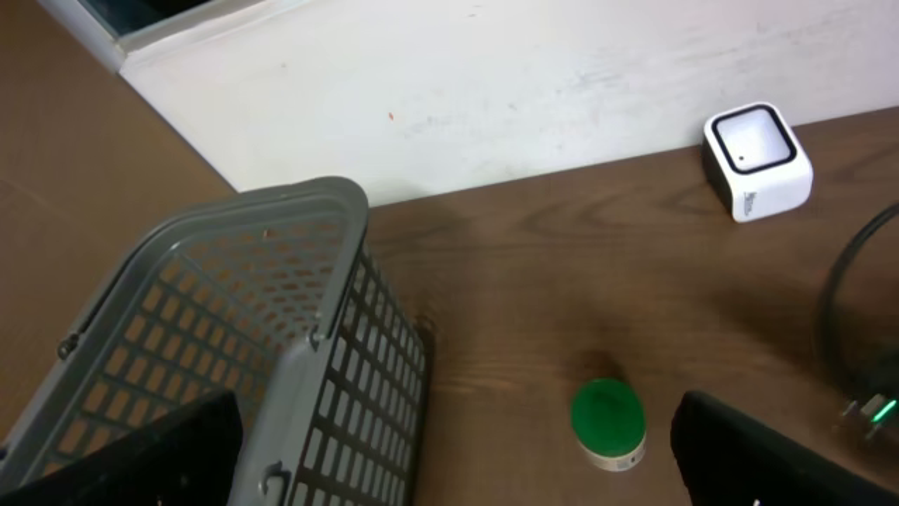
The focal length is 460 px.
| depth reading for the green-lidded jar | 16 inches. |
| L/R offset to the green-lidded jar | Right: 6 inches. |
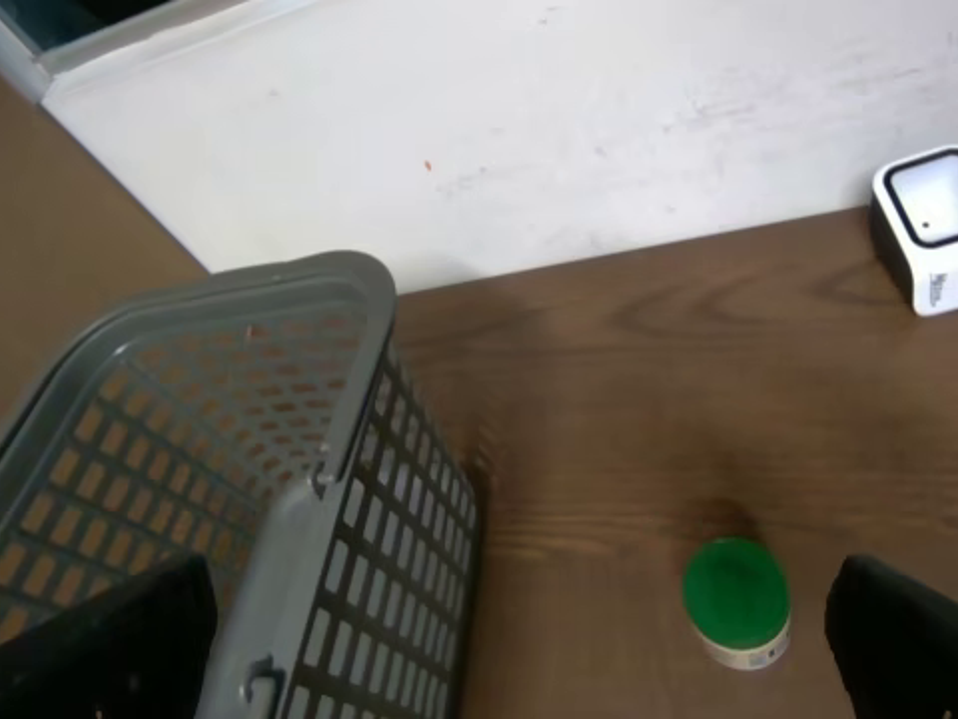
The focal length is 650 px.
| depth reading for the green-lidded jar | 16 inches. |
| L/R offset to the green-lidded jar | Right: 6 inches. |
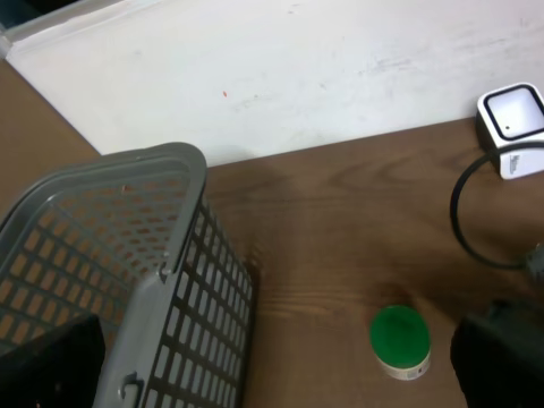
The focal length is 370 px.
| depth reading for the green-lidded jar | 16 inches. |
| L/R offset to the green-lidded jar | Right: 6 inches. |
